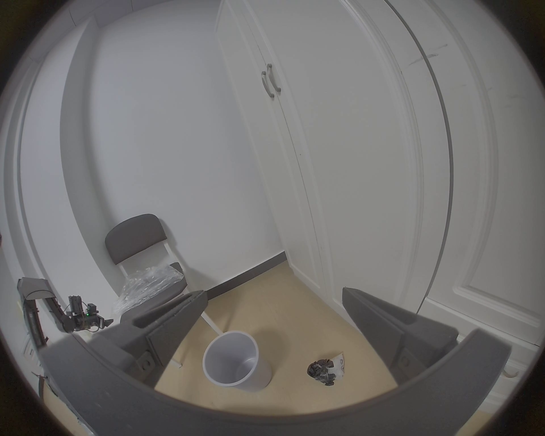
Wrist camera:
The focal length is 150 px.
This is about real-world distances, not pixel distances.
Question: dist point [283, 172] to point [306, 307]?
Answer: 0.746 m

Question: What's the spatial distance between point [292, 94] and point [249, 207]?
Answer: 0.795 m

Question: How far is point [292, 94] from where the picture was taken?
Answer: 0.337 m

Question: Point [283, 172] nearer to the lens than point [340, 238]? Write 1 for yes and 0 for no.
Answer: 0

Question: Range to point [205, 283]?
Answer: 1.006 m

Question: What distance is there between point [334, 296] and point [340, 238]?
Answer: 0.351 m

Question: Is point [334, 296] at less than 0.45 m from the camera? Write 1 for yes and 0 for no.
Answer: 0

